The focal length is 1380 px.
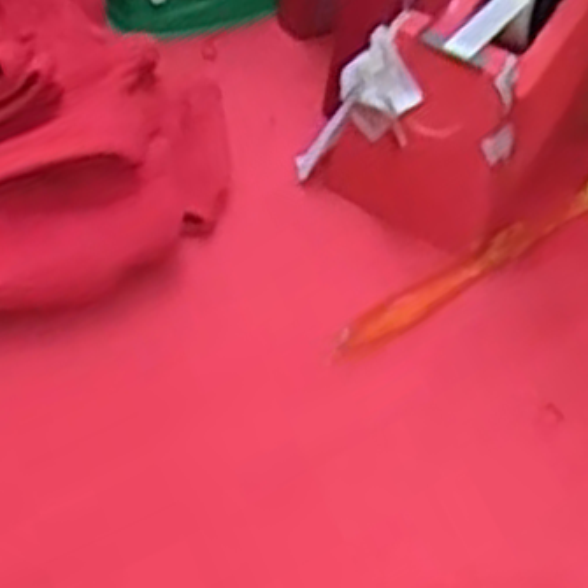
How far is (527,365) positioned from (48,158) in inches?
8.25

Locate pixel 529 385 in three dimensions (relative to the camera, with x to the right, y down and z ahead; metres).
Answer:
(0.093, 0.035, 0.567)

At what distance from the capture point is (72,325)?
54.6 centimetres

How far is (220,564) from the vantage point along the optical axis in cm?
47.6

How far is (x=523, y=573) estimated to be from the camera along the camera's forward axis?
508 mm

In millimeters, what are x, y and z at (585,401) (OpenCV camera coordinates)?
(114, 41, 568)

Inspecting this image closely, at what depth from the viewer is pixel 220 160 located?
0.608 meters

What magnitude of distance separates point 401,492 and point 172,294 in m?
0.121

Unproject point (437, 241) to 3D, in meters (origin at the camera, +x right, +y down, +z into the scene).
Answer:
(0.061, -0.023, 0.600)

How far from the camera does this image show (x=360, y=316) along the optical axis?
1.879 ft

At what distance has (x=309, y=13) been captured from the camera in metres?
0.687

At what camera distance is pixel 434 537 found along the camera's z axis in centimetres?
50.7

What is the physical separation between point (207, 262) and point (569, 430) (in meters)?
0.158

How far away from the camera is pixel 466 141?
57.4cm

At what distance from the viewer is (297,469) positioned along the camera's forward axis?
0.511m
